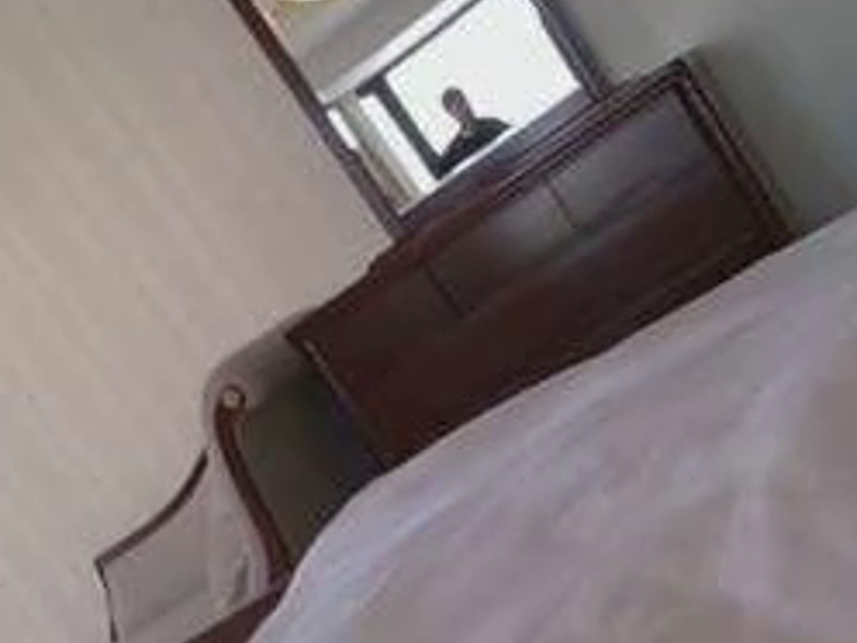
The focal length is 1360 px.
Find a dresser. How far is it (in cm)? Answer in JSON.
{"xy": [634, 209], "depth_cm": 309.9}
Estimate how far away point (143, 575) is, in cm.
407.5
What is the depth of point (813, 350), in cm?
97.2
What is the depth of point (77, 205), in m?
3.831
